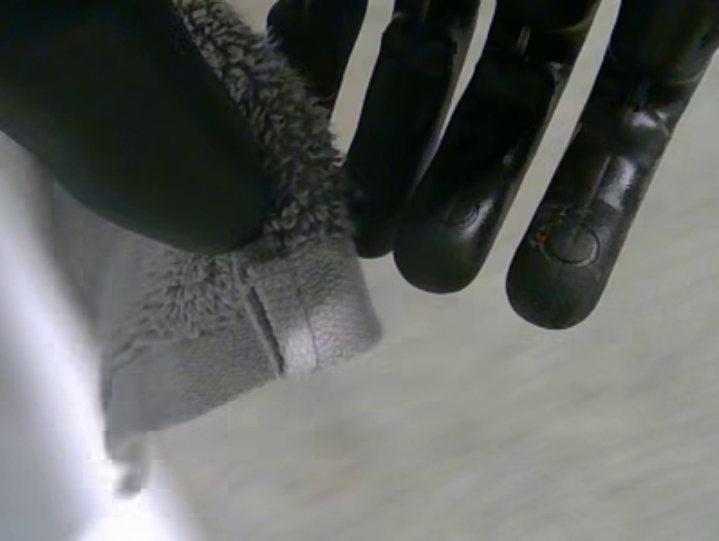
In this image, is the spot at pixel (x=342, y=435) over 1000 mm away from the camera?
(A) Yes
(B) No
(B)
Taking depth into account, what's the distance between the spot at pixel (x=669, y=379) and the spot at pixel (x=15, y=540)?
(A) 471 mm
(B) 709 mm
(A)
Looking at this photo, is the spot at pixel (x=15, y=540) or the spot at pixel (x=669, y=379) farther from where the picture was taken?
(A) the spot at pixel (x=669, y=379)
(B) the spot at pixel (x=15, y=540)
(A)
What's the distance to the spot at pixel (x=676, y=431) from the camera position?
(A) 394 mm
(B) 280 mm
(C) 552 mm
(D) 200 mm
(C)
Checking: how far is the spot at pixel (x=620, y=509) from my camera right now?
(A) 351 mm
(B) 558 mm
(B)
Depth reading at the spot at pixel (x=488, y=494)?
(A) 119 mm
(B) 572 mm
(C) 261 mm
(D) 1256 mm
(B)
